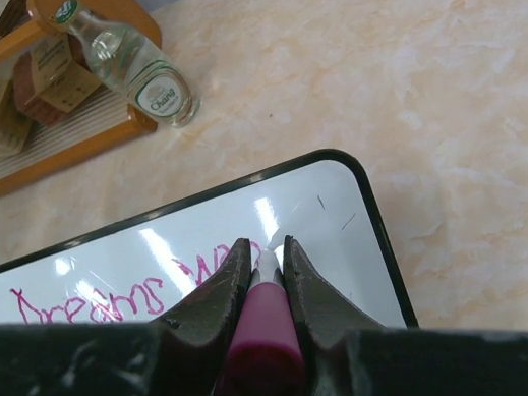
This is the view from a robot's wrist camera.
Question: Pushing the whiteboard @ (130, 270) rightward: does that bring it nearer the image centre?
1) yes
2) no
Answer: 1)

Question: If the camera were level and pointing due north, would the whiteboard @ (130, 270) be toward the east or west?
1) west
2) east
Answer: 1)

